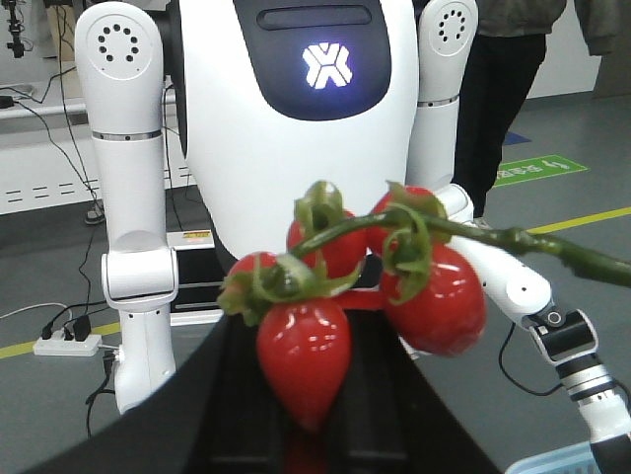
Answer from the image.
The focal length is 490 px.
(1) what length is the glossy red fruit near (303,338)
Solution: Approximately 2.4 centimetres.
(2) To grasp the glossy red fruit near (303,338), what opening width is needed?
Solution: 1.6 centimetres
(3) Which of these is closer to the viewer: the basket or the glossy red fruit near (303,338)?
Solution: The glossy red fruit, it seems.
